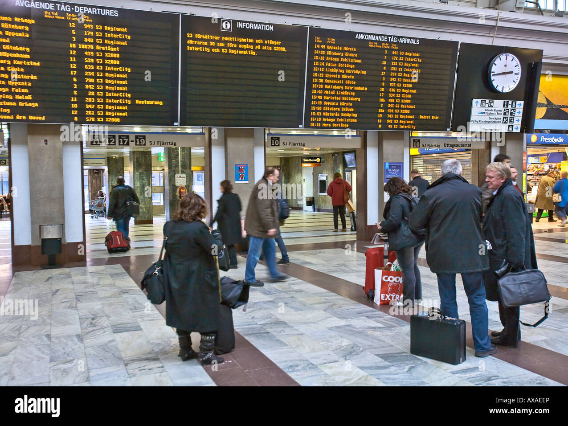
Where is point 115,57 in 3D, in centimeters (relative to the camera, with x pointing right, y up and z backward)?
(-300, 277, -891)

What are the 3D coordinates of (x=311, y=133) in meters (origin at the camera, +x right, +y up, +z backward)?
(0.65, 1.86, -11.82)

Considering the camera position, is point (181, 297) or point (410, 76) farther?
point (410, 76)

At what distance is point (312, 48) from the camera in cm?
1021

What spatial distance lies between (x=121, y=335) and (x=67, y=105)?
5333 mm

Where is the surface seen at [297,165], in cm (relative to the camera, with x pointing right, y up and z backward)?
(75, 267, -2803)

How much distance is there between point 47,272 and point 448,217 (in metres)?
7.16

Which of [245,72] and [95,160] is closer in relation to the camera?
[245,72]

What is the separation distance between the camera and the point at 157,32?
9061 millimetres

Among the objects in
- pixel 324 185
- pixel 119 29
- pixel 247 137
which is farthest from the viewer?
pixel 324 185

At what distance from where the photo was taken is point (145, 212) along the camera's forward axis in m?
19.7

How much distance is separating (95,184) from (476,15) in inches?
972

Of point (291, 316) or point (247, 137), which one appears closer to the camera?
point (291, 316)

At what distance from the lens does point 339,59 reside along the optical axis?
1050 cm

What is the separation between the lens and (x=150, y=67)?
30.0 ft

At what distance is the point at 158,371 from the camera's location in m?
4.08

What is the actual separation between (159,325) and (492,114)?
9.77 meters

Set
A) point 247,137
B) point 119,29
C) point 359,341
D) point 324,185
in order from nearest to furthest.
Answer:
point 359,341 → point 119,29 → point 247,137 → point 324,185

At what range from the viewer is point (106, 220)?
22.7 m

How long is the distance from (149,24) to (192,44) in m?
0.82

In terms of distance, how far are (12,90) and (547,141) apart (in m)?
14.3

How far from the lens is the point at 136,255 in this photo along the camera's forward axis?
1066 cm

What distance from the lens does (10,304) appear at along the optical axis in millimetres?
6423
